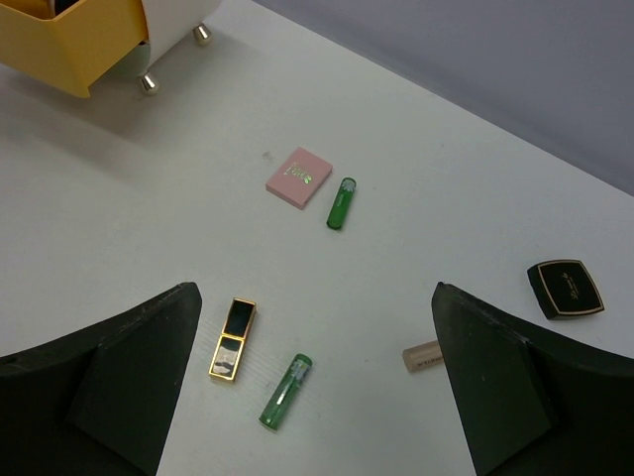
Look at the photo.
> Along the gripper's pointing direction, how far is the fingertip plane from the gold-black tube located at x=232, y=339? Roughly is fine. Don't use digits.
Eight centimetres
> Which is closer, the black square compact or the pink square, to the gripper fingertips?
The pink square
> Looking down the gripper's axis, how far ahead of the tips is the green tube located at x=285, y=392? Roughly is fine. Don't use digits.
Four centimetres
> Left/right offset of the peach tube located at x=424, y=356 with respect to the end effector? Roughly is fine. Don't use digits.
Right: eleven centimetres
